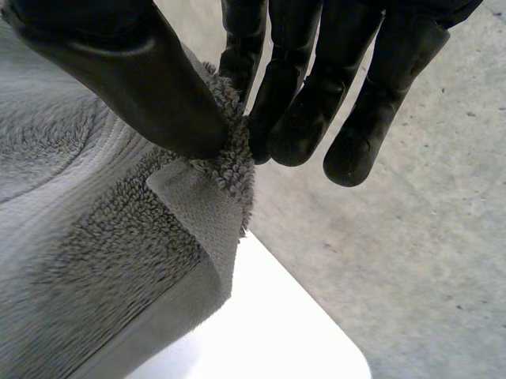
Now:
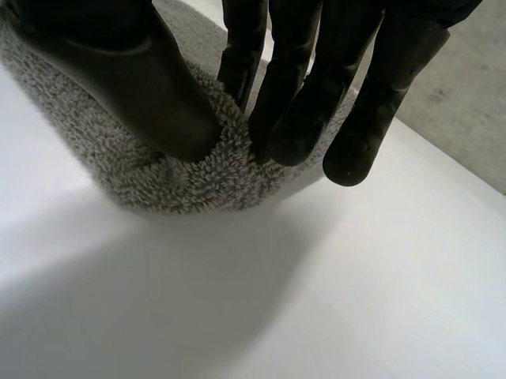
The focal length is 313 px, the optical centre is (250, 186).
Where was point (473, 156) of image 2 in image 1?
[271, 239]
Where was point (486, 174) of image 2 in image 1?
[279, 254]
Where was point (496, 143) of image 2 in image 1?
[285, 231]
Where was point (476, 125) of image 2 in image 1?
[273, 215]
